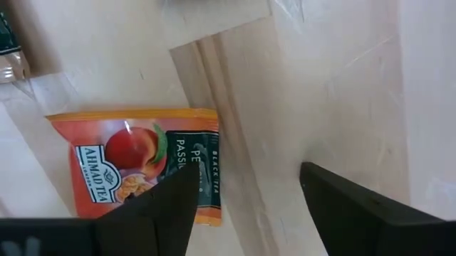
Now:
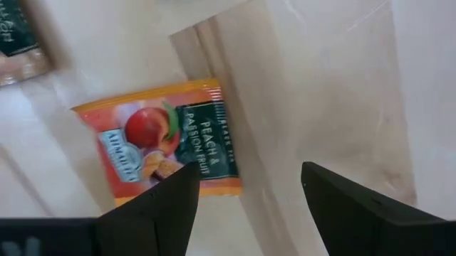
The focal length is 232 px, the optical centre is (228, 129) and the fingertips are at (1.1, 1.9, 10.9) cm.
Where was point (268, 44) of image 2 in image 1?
[274, 69]
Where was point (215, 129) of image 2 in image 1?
[204, 158]
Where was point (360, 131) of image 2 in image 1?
[361, 161]
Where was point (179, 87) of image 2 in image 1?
[172, 111]
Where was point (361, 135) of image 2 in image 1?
[362, 165]
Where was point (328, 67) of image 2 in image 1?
[334, 96]
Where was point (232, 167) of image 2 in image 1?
[215, 198]
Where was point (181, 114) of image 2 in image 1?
[171, 140]
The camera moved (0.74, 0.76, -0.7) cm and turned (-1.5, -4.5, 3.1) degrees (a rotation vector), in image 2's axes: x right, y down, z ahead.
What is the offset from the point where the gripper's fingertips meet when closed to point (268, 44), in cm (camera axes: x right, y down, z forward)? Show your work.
In image 1: (274, 69)
Lens distortion: small
Corrected for the turn = (274, 69) rotated by (1.5, 4.5, -3.1) degrees = (290, 58)
Parallax in x = 290 − 268 = 22 px
Pixels from centre = 290 − 228 = 62 px
Depth = (focal length × move right − pixels from centre × move ahead) ÷ parallax = (232 × 0.74 − 62 × (-0.7)) ÷ 22 = (171.68 − (-43.4)) ÷ 22 = 215.08 ÷ 22 = 9.8 cm
Right of the camera = (x − centre x) × depth ÷ focal length = (268 − 228) × 9.8 ÷ 232 = 1.7 cm
Down from the camera = (y − centre y) × depth ÷ focal length = (44 − 129) × 9.8 ÷ 232 = -3.6 cm
Offset = (right, down, depth) − fingertips = (1.7, -3.6, 9.8) − (1.1, 1.9, 10.9) = (0.6, -5.5, -1.1) cm
Between the fingers? no
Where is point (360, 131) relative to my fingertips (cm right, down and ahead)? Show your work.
In image 1: (361, 161)
Lens distortion: small
Corrected for the turn = (361, 161) rotated by (1.5, 4.5, -3.1) degrees = (387, 148)
Parallax in x = 387 − 360 = 27 px
Pixels from centre = 387 − 228 = 159 px
Depth = (focal length × move right − pixels from centre × move ahead) ÷ parallax = (232 × 0.74 − 159 × (-0.7)) ÷ 27 = (171.68 − (-111.3)) ÷ 27 = 282.98 ÷ 27 = 10.5 cm
Right of the camera = (x − centre x) × depth ÷ focal length = (360 − 228) × 10.5 ÷ 232 = 6.0 cm
Down from the camera = (y − centre y) × depth ÷ focal length = (131 − 129) × 10.5 ÷ 232 = 0.1 cm
Offset = (right, down, depth) − fingertips = (6.0, 0.1, 10.5) − (1.1, 1.9, 10.9) = (4.9, -1.8, -0.4) cm
Between the fingers? no
